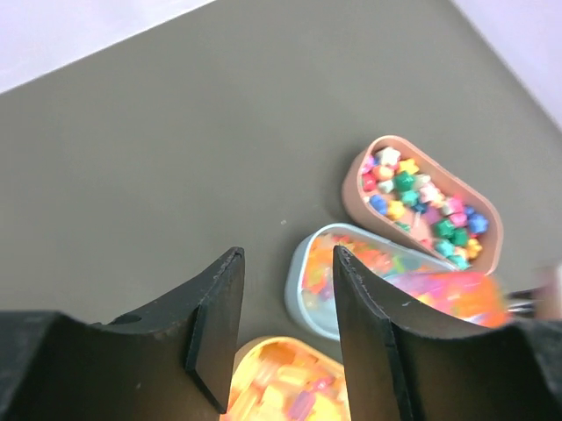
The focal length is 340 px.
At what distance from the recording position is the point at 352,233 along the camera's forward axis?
12.79 inches

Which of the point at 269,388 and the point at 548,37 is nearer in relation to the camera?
the point at 269,388

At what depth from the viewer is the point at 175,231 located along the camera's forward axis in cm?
30.5

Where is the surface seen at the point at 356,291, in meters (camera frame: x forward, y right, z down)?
(0.096, 0.020, 0.023)

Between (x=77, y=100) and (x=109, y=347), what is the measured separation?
334 millimetres

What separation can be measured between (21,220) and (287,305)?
229 mm

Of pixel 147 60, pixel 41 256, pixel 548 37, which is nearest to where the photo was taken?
pixel 41 256

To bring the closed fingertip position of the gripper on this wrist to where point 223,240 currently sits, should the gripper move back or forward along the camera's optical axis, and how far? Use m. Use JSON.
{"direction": "forward", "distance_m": 0.169}

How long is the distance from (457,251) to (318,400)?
0.227 m

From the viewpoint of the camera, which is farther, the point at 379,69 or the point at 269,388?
the point at 379,69

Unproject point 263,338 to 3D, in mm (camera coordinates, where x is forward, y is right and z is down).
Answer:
(271, -17, 101)

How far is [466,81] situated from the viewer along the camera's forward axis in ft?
1.668

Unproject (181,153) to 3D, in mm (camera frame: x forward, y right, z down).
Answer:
(328, -100, -55)

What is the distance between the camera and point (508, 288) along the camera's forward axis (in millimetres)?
425

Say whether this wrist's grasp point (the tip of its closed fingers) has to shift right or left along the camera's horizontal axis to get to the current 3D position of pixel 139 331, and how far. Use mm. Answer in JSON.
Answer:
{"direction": "left", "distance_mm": 23}

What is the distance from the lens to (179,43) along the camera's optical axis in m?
0.362

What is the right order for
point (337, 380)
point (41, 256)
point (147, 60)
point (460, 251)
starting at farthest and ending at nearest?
point (460, 251)
point (147, 60)
point (337, 380)
point (41, 256)

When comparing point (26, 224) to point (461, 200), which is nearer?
point (26, 224)

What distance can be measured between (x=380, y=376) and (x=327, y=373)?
24.8cm

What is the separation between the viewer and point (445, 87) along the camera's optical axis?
0.488 metres

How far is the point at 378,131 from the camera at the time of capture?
0.420m

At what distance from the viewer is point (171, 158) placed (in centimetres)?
32.3

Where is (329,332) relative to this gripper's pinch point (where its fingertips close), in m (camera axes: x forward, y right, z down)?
(0.148, 0.038, 0.087)

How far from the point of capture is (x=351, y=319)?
10.3cm

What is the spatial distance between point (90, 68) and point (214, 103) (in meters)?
0.120

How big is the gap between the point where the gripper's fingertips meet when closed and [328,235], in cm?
18.2

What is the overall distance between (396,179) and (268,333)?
21.5cm
